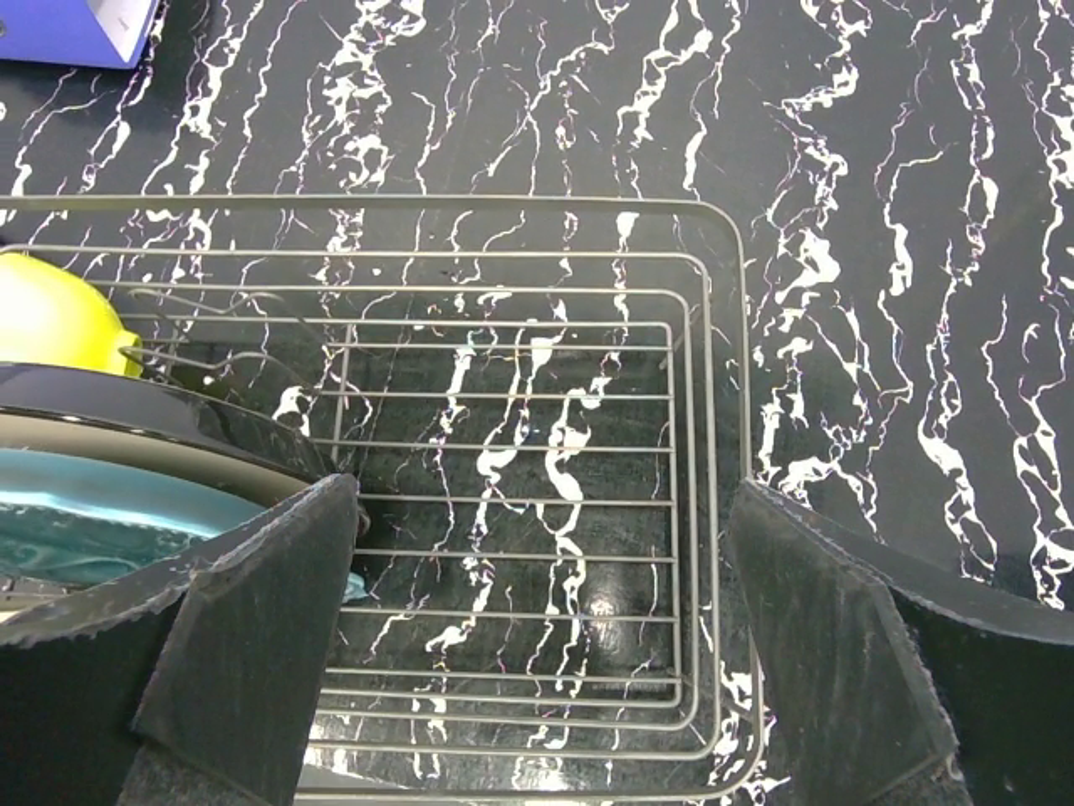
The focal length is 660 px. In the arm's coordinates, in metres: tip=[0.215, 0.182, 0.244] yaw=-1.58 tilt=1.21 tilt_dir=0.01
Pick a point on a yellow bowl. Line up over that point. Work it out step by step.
Yellow bowl: pixel (57, 323)
Where the gripper would land: (569, 581)
Gap right in the picture ≈ -0.243 m
Gap up in the picture ≈ 0.116 m
Picture right, in the arm's axes = (cos(yaw), sin(yaw)) = (cos(-1.58), sin(-1.58)) = (-0.009, -1.000)
Picture up, in the arm's axes = (-sin(yaw), cos(yaw)) = (1.000, -0.009)
Move = gap right × picture right + gap up × picture up = -0.243 × (-0.009, -1.000) + 0.116 × (1.000, -0.009) = (0.118, 0.242) m
Goal = tip + move = (0.215, 0.182) + (0.118, 0.242) = (0.333, 0.424) m
Distance to move = √(0.118² + 0.242²) = 0.269 m
Lined up to begin with (within 0.02 m)? 0.269 ≥ 0.02, so no
